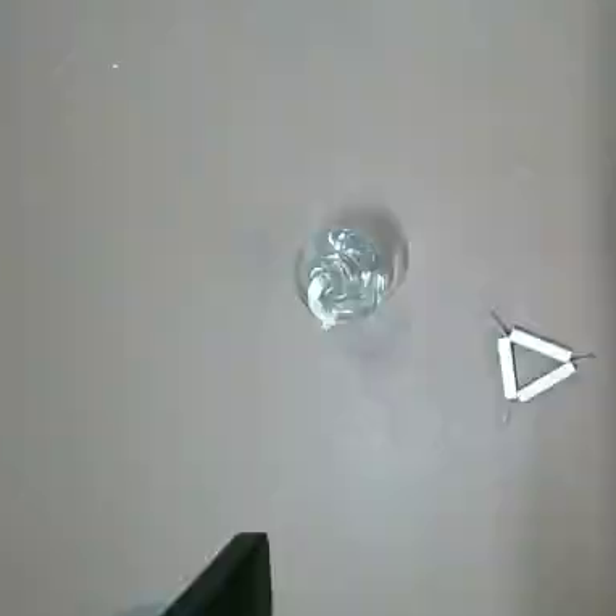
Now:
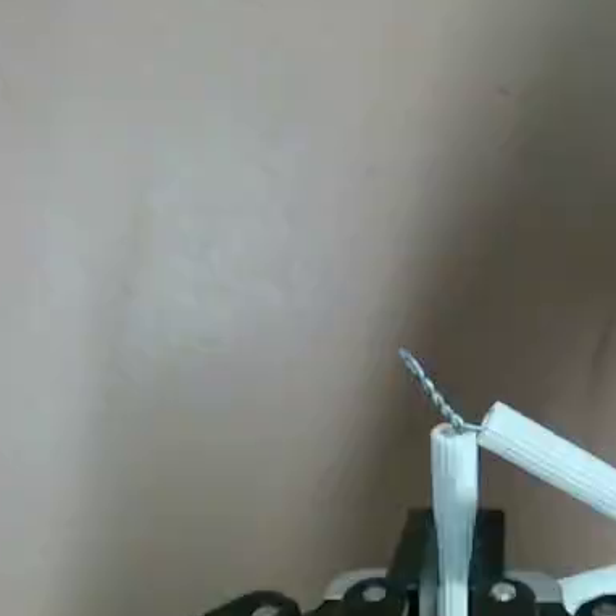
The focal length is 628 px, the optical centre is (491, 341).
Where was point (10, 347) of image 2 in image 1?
[460, 422]
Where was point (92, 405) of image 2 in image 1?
[517, 447]
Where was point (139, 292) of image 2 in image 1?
[534, 361]
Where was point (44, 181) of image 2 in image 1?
[464, 309]
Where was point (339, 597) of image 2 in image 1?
on the gripper
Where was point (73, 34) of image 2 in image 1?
[466, 216]
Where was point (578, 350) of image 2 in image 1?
out of view
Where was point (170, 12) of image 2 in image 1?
[519, 182]
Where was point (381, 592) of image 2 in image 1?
on the gripper
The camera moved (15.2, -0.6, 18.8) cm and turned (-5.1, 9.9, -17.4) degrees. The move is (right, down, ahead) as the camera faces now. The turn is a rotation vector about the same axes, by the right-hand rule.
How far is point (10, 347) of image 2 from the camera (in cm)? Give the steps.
Match in image 1: (460, 422)
Lens distortion: too large to triangulate
Depth by eye ~ 37.5 cm
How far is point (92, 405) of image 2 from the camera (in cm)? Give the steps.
Match in image 1: (517, 447)
Lens distortion: small
With the camera's turn undone = (517, 447) rotated by (5.1, -9.9, 17.4) degrees = (385, 378)
Shift in x = 385 - 92 = 293 px
Pixels from centre = 385 - 491 = -106 px
Depth = (focal length * move right - pixels from centre * move ahead) / shift = (628 * 15.2 - (-106) * 18.8) / 293 = (9545.6 - (-1992.8)) / 293 = 11538.4 / 293 = 39.4 cm
